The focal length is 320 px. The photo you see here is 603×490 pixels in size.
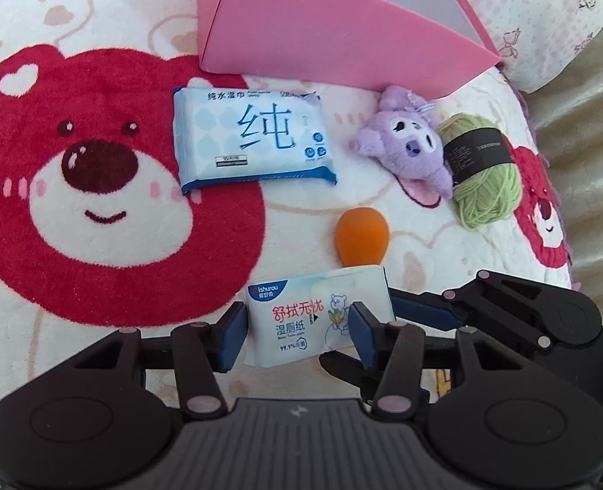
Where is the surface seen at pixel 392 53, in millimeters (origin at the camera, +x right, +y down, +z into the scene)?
(81, -168, 241)

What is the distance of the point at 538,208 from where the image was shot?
40.3cm

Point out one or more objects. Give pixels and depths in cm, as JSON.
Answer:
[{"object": "orange sponge", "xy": [361, 236], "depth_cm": 22.7}, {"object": "small wet-wipe pack", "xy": [320, 314], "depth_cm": 15.3}, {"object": "large wipes pack", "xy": [253, 138], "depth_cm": 21.9}, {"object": "purple plush", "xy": [406, 153], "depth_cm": 26.5}, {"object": "bear-print blanket", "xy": [77, 270], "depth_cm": 16.2}, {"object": "green yarn ball", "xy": [486, 174], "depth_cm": 27.2}]

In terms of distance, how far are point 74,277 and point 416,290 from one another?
0.259m

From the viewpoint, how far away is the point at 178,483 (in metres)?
0.039

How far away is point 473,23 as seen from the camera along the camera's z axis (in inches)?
10.51

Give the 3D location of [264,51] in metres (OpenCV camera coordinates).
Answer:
(-0.028, -0.150, 0.218)

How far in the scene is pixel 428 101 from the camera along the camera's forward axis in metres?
0.344

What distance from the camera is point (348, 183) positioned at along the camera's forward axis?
266 millimetres

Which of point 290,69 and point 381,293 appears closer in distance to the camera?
point 381,293

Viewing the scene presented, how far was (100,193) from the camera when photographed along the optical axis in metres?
0.178

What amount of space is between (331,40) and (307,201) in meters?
0.131

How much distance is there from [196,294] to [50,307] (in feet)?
0.319

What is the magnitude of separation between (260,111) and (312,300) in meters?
0.149

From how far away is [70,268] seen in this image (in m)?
0.161

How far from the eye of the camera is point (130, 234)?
18.3 cm

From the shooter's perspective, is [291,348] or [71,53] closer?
[291,348]

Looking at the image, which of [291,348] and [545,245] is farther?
[545,245]
